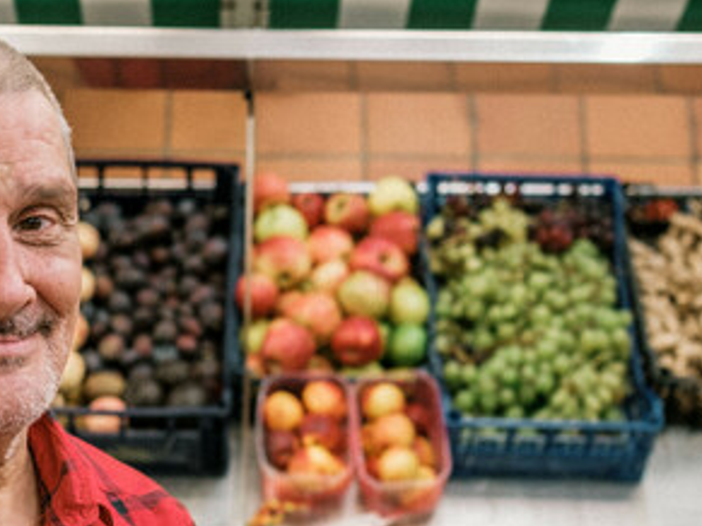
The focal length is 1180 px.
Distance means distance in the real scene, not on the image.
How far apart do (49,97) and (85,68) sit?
95 centimetres

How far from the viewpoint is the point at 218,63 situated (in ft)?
7.43

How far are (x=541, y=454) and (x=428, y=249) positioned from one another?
0.70 meters

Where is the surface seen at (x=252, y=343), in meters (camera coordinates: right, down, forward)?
(-0.26, 0.21, 3.11)

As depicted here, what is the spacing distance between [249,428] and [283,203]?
2.45 feet

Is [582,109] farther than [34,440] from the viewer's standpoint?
Yes

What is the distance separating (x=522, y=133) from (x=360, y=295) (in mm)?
2439

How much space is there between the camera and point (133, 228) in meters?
3.24

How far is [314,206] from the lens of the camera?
353 centimetres

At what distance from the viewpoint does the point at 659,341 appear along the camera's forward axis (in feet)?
10.5

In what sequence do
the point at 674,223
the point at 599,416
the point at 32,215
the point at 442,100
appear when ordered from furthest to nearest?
the point at 442,100 → the point at 674,223 → the point at 599,416 → the point at 32,215

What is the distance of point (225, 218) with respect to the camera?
130 inches

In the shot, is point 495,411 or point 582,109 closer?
point 495,411

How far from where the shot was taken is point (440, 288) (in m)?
3.35

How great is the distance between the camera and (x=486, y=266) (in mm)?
3306

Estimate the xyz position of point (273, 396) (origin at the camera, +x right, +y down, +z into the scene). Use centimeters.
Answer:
(-19, 34, 294)

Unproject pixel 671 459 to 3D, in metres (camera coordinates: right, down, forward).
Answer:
(0.81, 0.50, 3.08)

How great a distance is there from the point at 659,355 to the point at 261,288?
1.07 metres

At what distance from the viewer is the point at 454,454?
9.67 ft

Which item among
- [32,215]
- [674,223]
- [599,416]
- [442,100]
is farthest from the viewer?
[442,100]

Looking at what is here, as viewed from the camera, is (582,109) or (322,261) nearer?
(322,261)

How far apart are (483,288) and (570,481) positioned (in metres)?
0.56

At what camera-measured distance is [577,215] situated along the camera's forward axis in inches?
136
